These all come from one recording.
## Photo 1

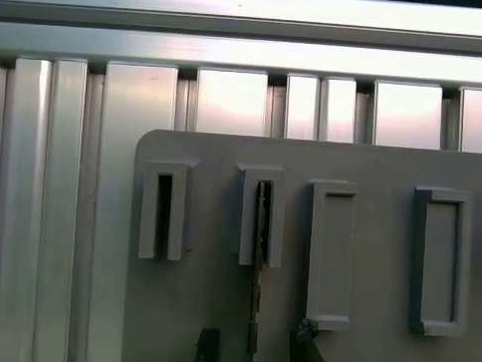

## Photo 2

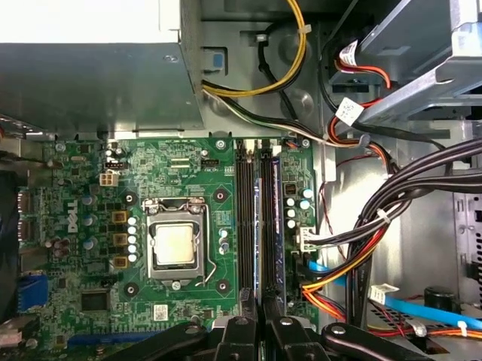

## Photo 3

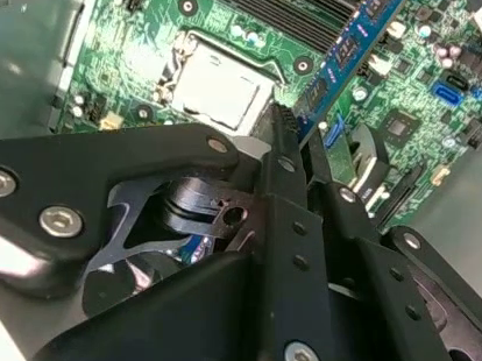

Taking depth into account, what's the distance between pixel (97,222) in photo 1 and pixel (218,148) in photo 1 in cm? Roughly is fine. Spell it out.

Six centimetres

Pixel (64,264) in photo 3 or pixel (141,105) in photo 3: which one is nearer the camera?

Pixel (64,264) in photo 3

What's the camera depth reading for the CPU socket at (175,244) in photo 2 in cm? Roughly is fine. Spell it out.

Twenty-four centimetres

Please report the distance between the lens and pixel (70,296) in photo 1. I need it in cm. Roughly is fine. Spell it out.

Seventeen centimetres

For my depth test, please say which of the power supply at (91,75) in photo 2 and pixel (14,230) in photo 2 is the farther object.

Pixel (14,230) in photo 2

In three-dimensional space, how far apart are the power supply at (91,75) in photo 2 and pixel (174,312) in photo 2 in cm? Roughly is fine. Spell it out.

Nineteen centimetres

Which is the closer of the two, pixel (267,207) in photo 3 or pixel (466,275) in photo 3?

Pixel (267,207) in photo 3

